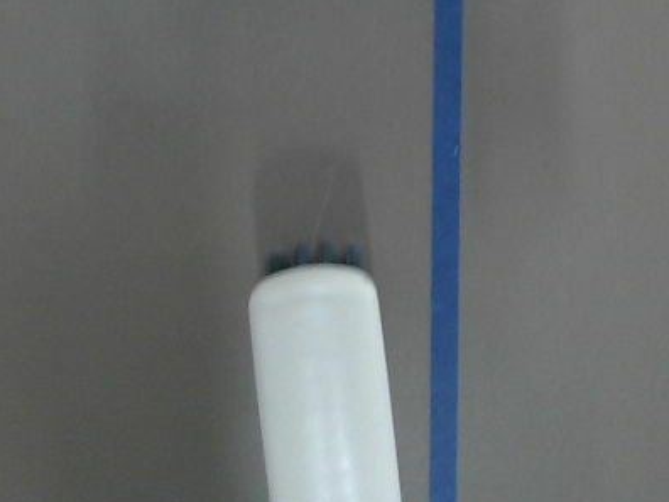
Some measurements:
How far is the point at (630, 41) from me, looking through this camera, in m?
About 0.267m.
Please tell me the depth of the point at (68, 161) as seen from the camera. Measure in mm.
Its depth is about 267mm.
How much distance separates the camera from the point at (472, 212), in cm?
That's 27.4cm.
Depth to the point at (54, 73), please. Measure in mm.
262mm.
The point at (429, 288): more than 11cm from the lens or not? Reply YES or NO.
YES.
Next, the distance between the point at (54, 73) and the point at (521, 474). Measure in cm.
Estimated: 21.7cm.
